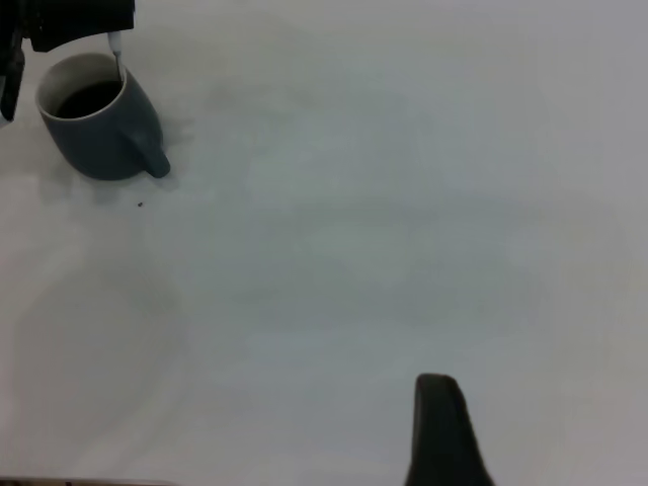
Pixel (404, 96) is it farther from camera than pixel (215, 278)?
Answer:
yes
For this image, determine the depth of pixel (271, 412). Report lengths in mm.
Answer:
Around 480 millimeters.
What's the camera's distance to pixel (626, 68), in mm?
Answer:
I'd say 631 millimeters.
How long would a straight line from pixel (286, 124) to pixel (404, 96) be, in mm?
Answer:
125 millimeters or so.
Find the distance between pixel (288, 208) and the camera. Report lengths in mm.
Answer:
It's 573 millimeters away.
